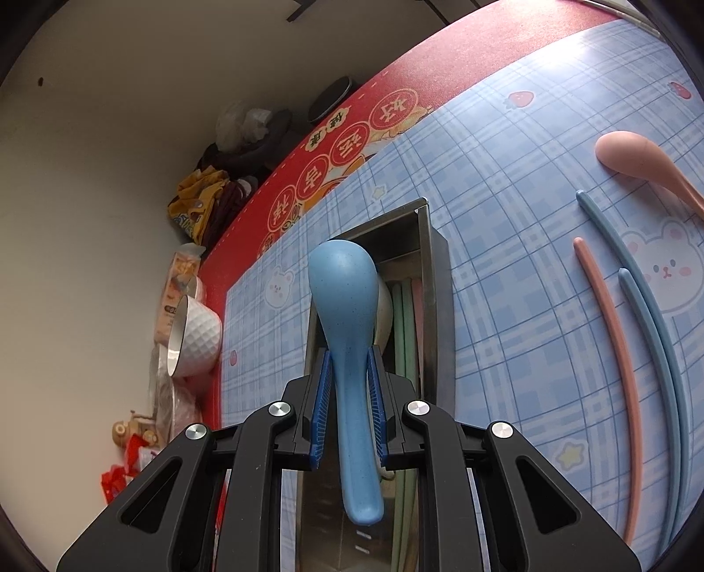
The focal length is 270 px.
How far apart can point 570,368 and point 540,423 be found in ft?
0.102

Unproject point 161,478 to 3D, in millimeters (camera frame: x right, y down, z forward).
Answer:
(-48, 48, 45)

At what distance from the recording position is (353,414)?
10.9 centimetres

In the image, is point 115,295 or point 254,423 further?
point 115,295

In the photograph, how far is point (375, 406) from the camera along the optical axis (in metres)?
0.085

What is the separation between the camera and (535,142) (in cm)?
13.5

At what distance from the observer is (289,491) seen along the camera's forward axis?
206mm

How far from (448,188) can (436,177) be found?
0.018 meters

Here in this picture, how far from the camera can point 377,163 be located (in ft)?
0.835

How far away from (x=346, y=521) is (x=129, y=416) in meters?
0.679

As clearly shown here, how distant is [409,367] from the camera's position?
0.533 ft

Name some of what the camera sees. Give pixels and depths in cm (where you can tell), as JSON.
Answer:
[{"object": "blue spoon", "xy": [348, 335], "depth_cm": 12.2}, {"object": "steel tray", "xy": [436, 282], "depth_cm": 13.1}, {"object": "pink spoon", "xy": [638, 163]}]

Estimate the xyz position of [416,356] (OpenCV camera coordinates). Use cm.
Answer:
(4.3, 4.0, 16.3)

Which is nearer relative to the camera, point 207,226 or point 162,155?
point 207,226

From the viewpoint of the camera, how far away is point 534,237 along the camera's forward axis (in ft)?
0.420

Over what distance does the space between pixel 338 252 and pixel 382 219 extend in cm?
5.0

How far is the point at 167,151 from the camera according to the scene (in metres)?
0.916

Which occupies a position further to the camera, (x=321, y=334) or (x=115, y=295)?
(x=115, y=295)
